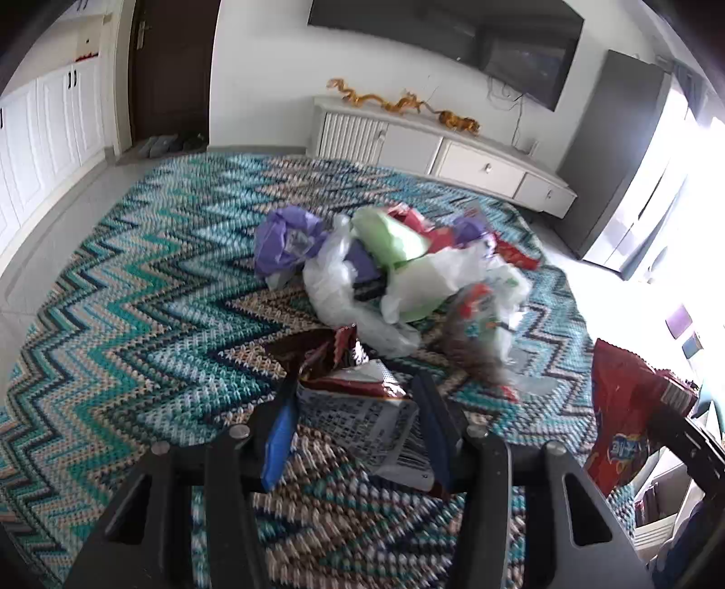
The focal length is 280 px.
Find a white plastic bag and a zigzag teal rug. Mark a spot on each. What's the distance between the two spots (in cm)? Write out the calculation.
White plastic bag: at (328, 277), depth ~ 17.5 cm
Zigzag teal rug: at (144, 342), depth ~ 14.7 cm
Offset across the image ~ 13.3 cm
Depth offset = 17.5 - 14.7 = 2.8 cm
Distance = sqrt(offset across the image**2 + depth offset**2) = sqrt(13.3**2 + 2.8**2) = 13.6 cm
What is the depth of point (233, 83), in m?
1.00
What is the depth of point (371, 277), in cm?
21.1
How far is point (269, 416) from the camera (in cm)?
8.4
